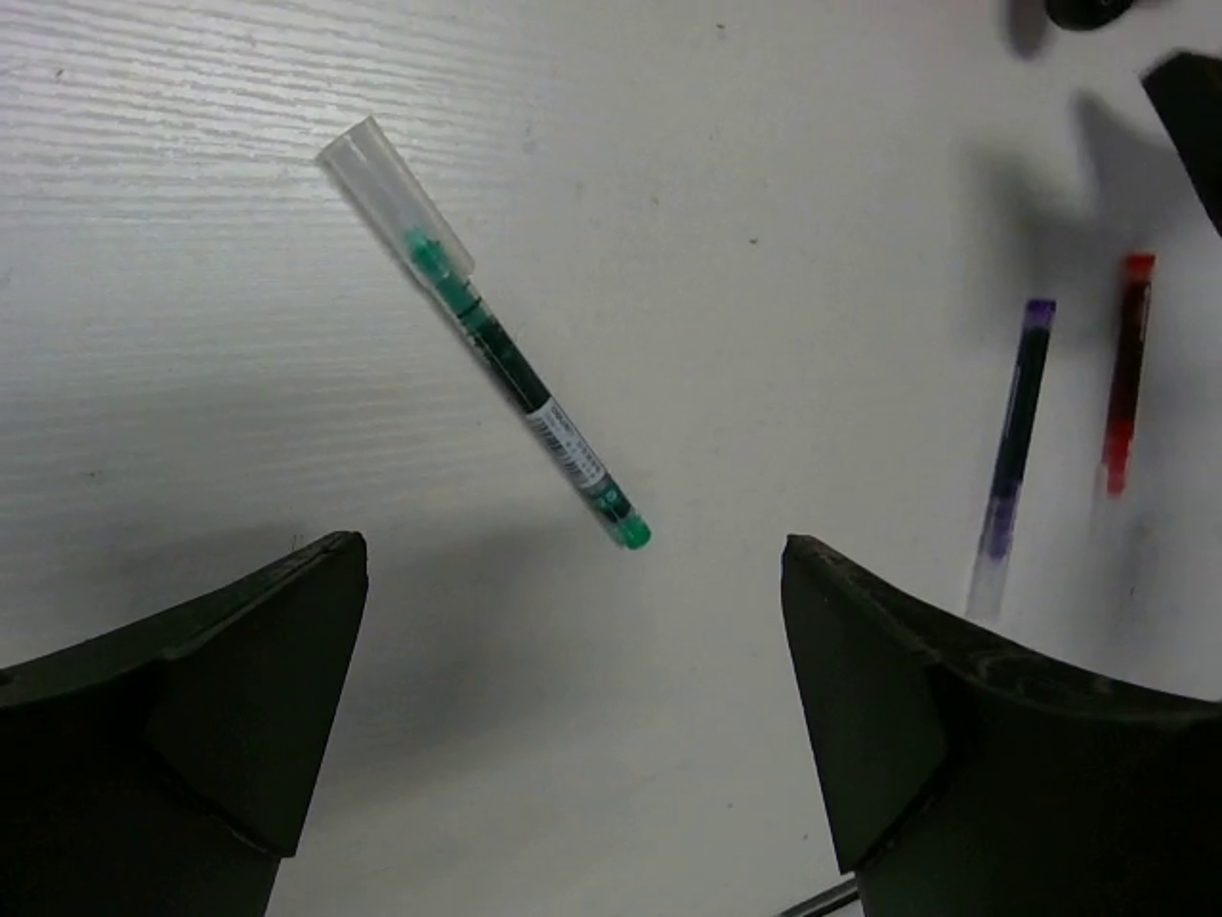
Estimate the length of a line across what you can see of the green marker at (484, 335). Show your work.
Real size ≈ 14.1 cm
Endpoints: (342, 134), (635, 549)
Size in pixels = √((635 − 342)² + (549 − 134)²) = 508 px
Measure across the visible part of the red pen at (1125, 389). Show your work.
Real size ≈ 11.4 cm
Endpoints: (1113, 495), (1141, 254)
Size in pixels = √((1141 − 1113)² + (495 − 254)²) = 243 px
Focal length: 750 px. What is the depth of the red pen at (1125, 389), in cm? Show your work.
Distance from the camera = focal length × real size ÷ size in pixels = 750 × 11.4 ÷ 243 = 35.2 cm
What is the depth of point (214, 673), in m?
0.093
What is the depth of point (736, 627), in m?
0.272
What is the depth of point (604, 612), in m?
0.244
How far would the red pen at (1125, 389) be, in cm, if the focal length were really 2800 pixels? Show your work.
Distance from the camera = focal length × real size ÷ size in pixels = 2800 × 11.4 ÷ 243 = 131.4 cm
